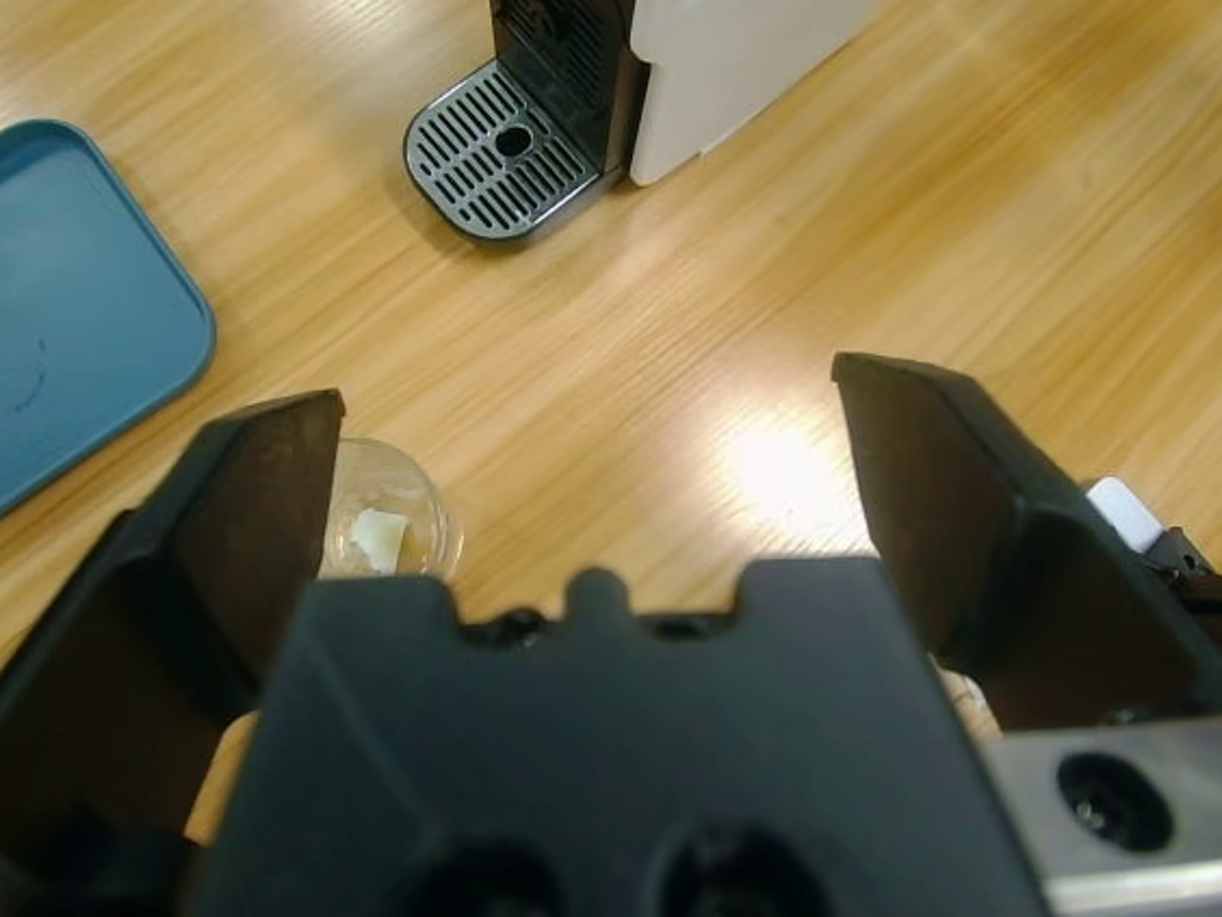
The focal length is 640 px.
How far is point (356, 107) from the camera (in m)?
0.35
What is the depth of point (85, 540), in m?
0.30
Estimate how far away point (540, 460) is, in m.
0.32
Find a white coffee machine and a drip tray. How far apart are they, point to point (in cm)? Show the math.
White coffee machine: at (659, 5), depth ≈ 21.7 cm
Drip tray: at (495, 163), depth ≈ 31.9 cm
Gap in the image plane ≈ 7.0 cm
Depth gap = 31.9 − 21.7 = 10.2 cm
Straight-line distance = √(gap in the image plane² + depth gap²) = √(7.0² + 10.2²) = 12.4 cm
